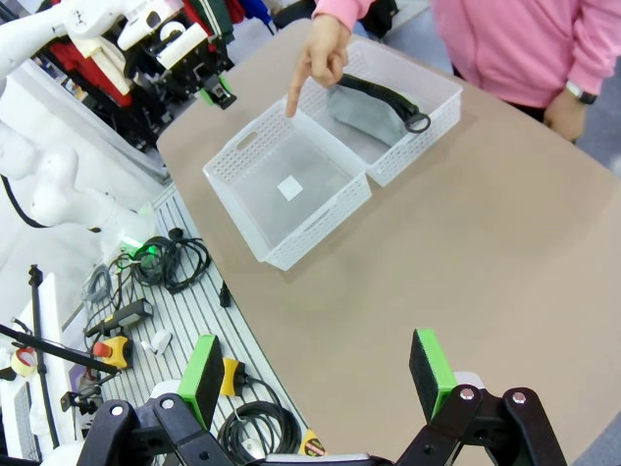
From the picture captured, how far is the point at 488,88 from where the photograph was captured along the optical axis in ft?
2.108

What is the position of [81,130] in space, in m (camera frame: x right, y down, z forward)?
(-1.278, -0.577, 1.655)

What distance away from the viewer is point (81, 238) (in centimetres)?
180.9

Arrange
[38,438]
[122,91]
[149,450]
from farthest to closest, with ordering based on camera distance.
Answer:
1. [122,91]
2. [38,438]
3. [149,450]

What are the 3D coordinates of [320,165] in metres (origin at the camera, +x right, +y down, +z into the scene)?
(0.018, -0.126, 0.658)

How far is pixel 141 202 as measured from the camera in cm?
216.2

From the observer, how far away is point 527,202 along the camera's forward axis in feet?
1.502

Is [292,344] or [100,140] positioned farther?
[100,140]

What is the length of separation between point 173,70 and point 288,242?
0.318 metres

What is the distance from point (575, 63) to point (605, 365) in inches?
19.13

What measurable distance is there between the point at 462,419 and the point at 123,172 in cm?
224.4

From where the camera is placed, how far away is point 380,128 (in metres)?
0.596

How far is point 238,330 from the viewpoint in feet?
2.439

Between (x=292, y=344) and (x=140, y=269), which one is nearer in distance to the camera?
(x=292, y=344)

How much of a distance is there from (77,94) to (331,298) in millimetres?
2514

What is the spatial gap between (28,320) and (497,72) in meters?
1.612

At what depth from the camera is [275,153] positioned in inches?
28.78

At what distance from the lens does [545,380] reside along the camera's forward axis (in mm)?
347

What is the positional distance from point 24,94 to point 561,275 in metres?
2.090

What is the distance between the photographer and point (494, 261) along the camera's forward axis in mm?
447

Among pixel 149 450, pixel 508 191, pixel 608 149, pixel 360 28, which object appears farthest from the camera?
pixel 360 28

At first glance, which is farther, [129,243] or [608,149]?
[608,149]

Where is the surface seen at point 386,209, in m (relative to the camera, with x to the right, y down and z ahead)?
(0.120, -0.038, 0.559)
